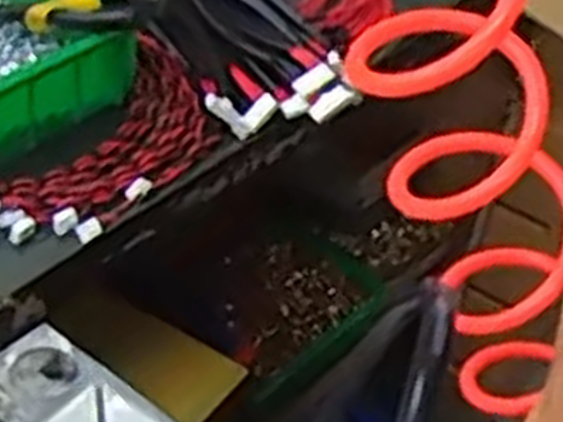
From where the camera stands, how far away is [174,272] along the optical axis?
1110 millimetres

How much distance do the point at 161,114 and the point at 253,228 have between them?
37.1 centimetres

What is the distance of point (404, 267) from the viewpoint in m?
1.300

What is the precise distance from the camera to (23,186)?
0.746 m

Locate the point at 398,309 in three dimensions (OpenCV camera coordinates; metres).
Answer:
(0.132, 0.111, 1.291)

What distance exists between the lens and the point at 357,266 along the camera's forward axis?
1.279 metres

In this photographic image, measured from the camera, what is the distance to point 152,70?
898 mm

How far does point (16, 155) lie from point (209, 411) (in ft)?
0.976

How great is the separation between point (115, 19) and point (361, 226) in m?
0.596

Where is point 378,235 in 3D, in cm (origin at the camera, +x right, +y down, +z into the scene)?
(11.2, 2.8, 132.8)

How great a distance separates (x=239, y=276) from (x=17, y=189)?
1.587ft

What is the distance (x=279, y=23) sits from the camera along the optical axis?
3.112ft

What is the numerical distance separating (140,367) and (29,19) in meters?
0.303

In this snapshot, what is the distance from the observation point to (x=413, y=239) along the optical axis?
1.326 meters

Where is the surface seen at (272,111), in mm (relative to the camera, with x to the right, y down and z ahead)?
(-7, -73, 838)

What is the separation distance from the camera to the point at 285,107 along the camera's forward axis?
33.03 inches

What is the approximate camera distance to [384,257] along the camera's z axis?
51.75 inches
